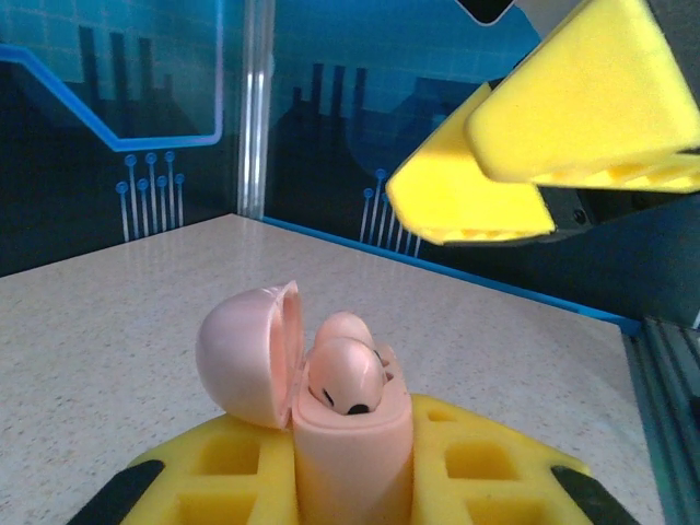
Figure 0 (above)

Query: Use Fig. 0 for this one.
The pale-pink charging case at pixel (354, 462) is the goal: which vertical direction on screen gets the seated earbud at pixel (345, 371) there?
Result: down
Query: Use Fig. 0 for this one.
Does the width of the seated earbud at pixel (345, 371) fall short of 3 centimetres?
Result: yes
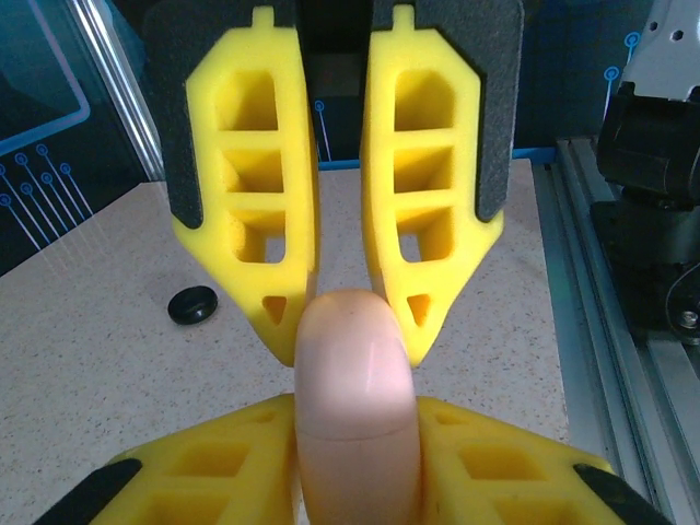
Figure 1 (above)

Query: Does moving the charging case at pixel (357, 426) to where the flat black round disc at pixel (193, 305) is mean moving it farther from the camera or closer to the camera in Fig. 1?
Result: farther
